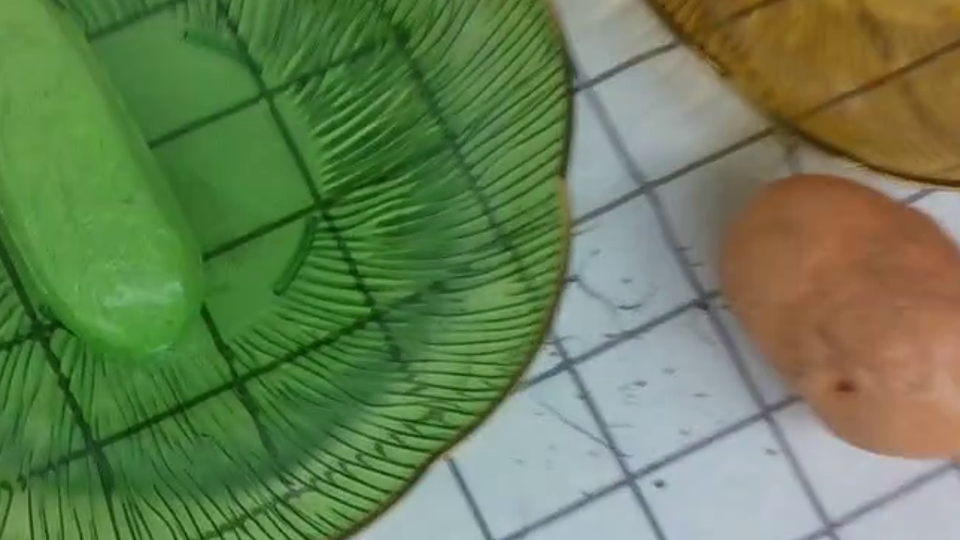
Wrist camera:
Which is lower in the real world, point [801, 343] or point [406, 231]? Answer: Point [406, 231].
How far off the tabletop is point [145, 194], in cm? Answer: 4.3 cm.
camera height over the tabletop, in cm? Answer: 40.4 cm.
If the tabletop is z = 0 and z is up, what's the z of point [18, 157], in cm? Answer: 5.0 cm.
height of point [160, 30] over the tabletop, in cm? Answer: 0.0 cm.
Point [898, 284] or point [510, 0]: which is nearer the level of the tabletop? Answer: Point [510, 0].
